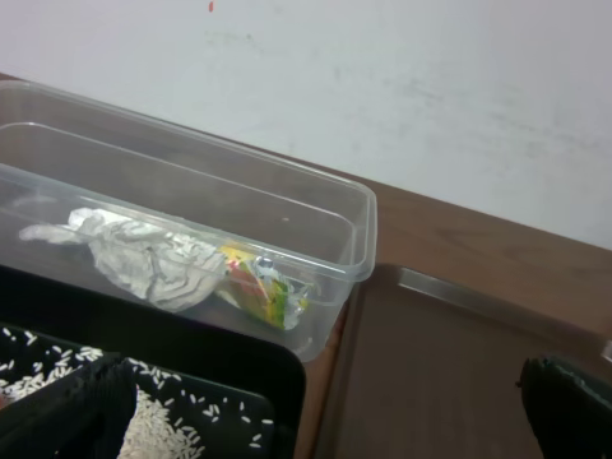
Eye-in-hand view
Operator: How far apart, point to point, are point (x=418, y=346) and point (x=588, y=63) in cm? Number only.
Robot: 43.6
Operator: Taking depth into account, what's the distance between point (x=441, y=343) and point (x=64, y=176) in cm? Number only.
Robot: 37.4
Operator: I'd like to know the distance between point (x=582, y=361) and point (x=214, y=156). I need it in cm. Number only.
Robot: 39.3
Operator: Estimate how far from the lens point (x=534, y=151) is. I need it in cm. Number only.
Robot: 56.5
Operator: Estimate the camera's range to point (x=588, y=63). I need it in cm. Number only.
Robot: 50.3
